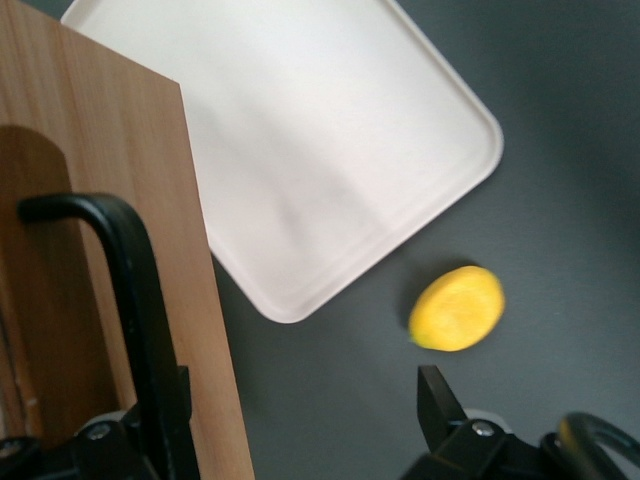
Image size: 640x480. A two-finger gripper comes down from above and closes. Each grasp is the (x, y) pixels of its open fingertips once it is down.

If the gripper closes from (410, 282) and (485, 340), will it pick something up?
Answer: Yes

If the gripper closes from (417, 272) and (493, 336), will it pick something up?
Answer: Yes

